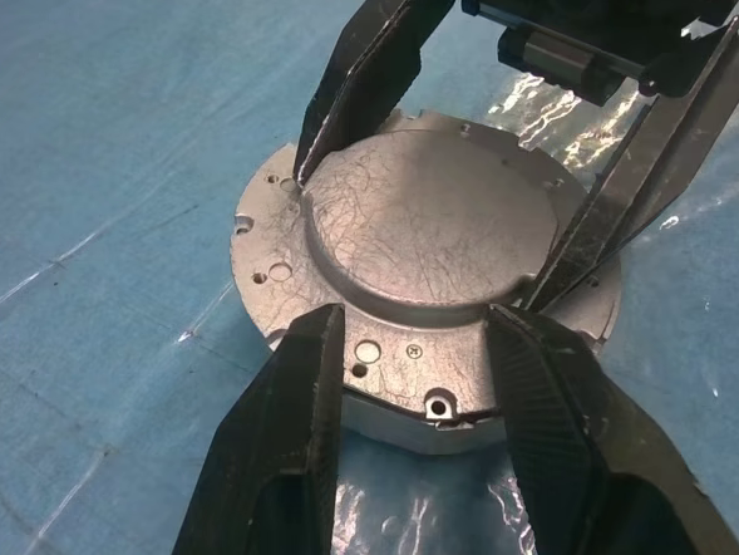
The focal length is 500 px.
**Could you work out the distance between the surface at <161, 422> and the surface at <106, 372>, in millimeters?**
26 mm

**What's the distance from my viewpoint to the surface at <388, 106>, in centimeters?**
14.2 cm

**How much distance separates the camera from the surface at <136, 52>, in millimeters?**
252 mm

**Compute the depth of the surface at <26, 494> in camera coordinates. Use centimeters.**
12.7 cm

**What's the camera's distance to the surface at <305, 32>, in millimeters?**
253 mm

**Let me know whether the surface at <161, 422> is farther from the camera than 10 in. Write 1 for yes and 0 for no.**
0

